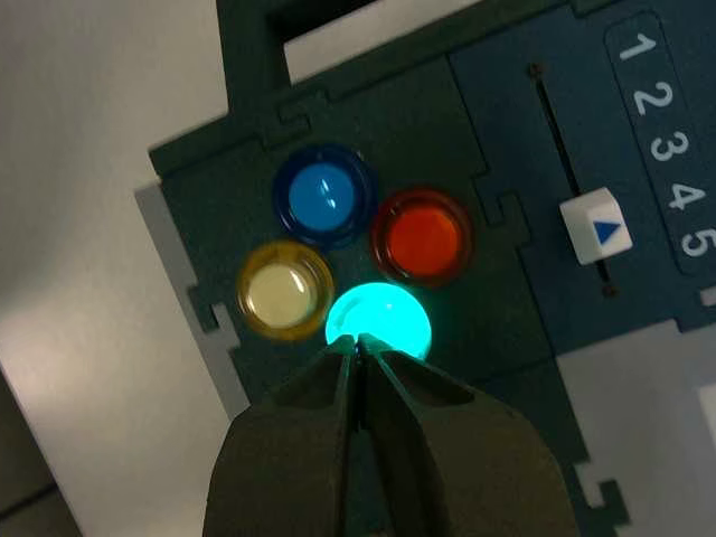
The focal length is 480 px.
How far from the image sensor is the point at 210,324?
160mm

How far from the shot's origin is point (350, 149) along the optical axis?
14.9 cm

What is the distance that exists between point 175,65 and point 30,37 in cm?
8.1

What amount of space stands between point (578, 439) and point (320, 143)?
0.414 ft

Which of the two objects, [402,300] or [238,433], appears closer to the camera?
[238,433]

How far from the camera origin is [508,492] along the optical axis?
0.071m

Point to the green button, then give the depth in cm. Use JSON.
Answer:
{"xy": [384, 316], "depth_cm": 14.3}

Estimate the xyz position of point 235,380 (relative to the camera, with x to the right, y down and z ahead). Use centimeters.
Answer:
(-4.3, 3.9, 16.3)

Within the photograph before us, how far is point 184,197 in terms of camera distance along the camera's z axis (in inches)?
6.09

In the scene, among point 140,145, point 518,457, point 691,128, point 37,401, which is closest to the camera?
point 518,457

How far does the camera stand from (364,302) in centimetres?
14.4

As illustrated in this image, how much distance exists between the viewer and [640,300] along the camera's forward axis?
0.150 meters

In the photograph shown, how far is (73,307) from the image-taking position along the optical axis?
10.01 inches

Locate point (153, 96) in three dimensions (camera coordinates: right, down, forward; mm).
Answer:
(-105, -88, 236)

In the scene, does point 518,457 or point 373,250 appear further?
point 373,250

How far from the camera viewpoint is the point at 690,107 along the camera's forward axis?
0.466 ft

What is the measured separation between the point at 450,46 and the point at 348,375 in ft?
0.336

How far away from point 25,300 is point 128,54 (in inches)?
5.82

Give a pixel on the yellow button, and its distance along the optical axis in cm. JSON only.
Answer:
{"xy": [284, 294], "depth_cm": 14.9}
